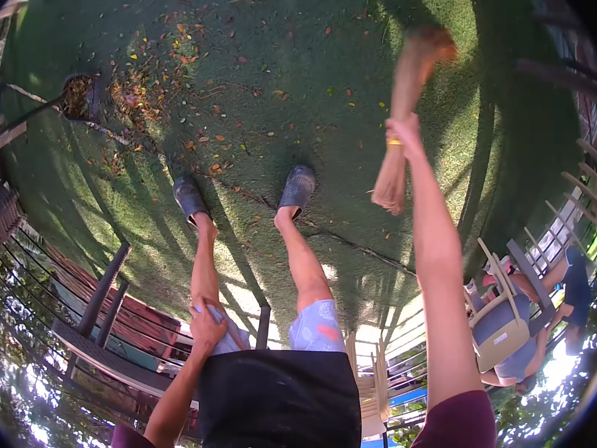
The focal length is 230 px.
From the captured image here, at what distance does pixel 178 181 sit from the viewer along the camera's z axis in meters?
0.79

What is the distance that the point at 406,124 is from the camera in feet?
1.41

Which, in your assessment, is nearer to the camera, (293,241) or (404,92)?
(404,92)

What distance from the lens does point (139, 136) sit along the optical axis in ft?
2.31

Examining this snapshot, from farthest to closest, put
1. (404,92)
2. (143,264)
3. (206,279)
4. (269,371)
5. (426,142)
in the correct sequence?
1. (143,264)
2. (426,142)
3. (206,279)
4. (404,92)
5. (269,371)

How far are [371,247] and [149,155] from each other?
1.10 metres

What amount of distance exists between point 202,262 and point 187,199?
270mm

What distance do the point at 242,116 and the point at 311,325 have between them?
2.203 feet

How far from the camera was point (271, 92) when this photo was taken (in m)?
0.66

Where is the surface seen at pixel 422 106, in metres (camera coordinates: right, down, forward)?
(0.466, -0.426, 0.672)

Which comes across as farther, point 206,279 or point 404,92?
point 206,279

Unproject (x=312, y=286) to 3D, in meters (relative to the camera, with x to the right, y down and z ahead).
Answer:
(0.036, 0.157, 0.565)

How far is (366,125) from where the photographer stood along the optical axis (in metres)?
0.74

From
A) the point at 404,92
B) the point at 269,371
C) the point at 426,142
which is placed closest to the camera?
the point at 269,371

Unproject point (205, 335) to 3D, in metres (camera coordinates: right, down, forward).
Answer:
(-0.211, 0.261, 0.457)

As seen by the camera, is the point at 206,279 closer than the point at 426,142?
Yes

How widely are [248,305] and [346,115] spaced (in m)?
1.24

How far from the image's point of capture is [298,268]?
657 millimetres

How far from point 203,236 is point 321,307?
551 millimetres

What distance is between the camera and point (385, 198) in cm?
43.5

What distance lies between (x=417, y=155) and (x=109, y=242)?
1559mm

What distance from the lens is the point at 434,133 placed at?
2.420ft

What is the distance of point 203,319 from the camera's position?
50.1cm
